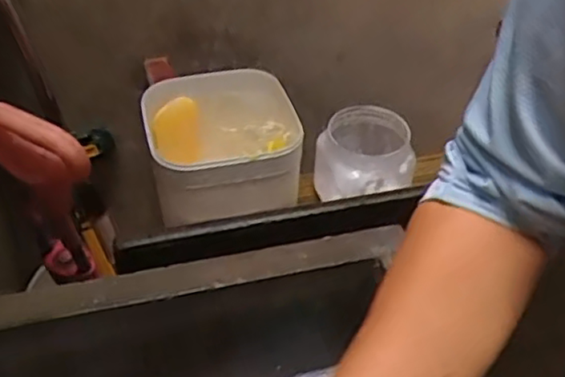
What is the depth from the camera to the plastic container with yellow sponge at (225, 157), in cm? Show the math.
Edges: (151, 156), (303, 129)
True size parallel to the image plane ≈ 16.9 cm
Size in pixels = √((303 - 151)² + (156 - 129)²) = 154 px
Focal length ≈ 640 px
Distance from the camera = focal length · true size / size in pixels = 640 · 16.9 / 154 = 70.2 cm
